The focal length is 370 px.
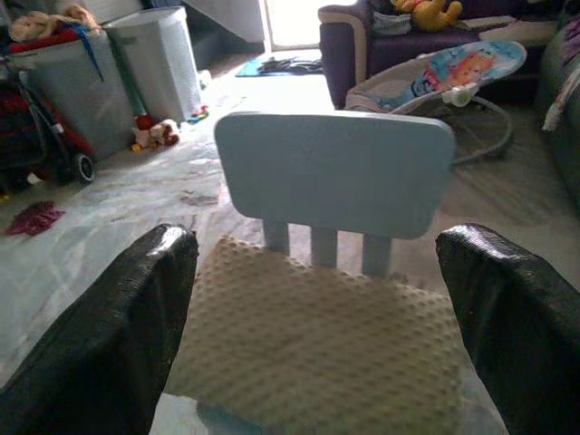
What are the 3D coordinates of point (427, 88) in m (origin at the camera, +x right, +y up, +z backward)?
(0.569, 0.524, -1.548)

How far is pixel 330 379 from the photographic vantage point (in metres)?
0.474

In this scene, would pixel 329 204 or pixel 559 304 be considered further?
pixel 329 204

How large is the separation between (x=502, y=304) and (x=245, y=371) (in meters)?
0.486

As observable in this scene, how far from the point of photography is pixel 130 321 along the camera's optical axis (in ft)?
0.209

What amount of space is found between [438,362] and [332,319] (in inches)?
5.74

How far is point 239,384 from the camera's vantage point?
49.8 cm

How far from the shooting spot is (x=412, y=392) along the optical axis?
0.447 metres

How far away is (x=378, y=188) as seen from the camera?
54.5 centimetres

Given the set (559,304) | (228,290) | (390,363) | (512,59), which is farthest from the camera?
(512,59)

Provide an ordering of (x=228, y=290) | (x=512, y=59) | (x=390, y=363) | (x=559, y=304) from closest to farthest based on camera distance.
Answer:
(x=559, y=304) < (x=390, y=363) < (x=228, y=290) < (x=512, y=59)

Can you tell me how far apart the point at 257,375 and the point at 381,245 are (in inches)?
10.60

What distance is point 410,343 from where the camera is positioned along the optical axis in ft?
1.627

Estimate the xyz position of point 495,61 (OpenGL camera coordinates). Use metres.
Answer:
(0.775, 0.580, -1.407)

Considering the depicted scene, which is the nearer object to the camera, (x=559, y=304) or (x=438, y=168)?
(x=559, y=304)

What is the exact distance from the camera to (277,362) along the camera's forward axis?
1.651 ft

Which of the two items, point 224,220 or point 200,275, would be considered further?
point 224,220

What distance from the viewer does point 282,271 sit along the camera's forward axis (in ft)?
1.977

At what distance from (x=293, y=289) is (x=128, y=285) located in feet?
1.679

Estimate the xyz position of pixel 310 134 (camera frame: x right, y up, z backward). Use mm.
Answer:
(28, 116, -544)

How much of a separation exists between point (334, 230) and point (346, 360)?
0.211 metres

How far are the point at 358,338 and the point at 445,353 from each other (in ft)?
0.370

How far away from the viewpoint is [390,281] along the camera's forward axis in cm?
58.4
